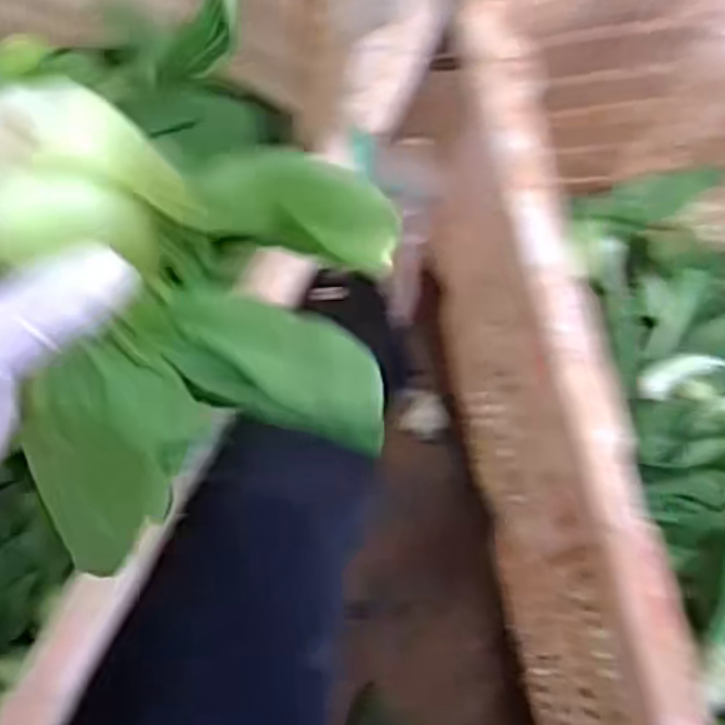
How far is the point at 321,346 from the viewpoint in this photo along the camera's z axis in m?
0.361

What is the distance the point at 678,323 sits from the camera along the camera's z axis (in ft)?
2.711

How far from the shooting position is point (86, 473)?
0.333 m

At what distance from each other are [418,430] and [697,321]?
248 millimetres

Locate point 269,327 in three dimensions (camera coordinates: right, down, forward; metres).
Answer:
(-0.036, -0.013, 0.344)

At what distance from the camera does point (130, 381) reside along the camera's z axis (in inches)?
12.41

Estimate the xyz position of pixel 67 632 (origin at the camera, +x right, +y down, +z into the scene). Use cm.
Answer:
(-13.2, 12.0, 40.7)

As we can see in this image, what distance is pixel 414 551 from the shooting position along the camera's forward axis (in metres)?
0.789

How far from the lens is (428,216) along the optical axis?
0.819 m

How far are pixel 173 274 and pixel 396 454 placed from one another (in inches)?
19.87

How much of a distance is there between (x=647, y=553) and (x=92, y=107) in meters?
0.319

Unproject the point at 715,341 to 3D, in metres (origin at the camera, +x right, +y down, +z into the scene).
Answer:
(0.290, -0.019, 0.831)

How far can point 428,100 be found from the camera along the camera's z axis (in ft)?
2.694

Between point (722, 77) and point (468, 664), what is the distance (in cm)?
49.2

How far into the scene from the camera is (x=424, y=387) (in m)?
0.831

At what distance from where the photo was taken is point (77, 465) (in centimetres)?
33.2

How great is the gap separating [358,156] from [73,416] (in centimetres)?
25.8
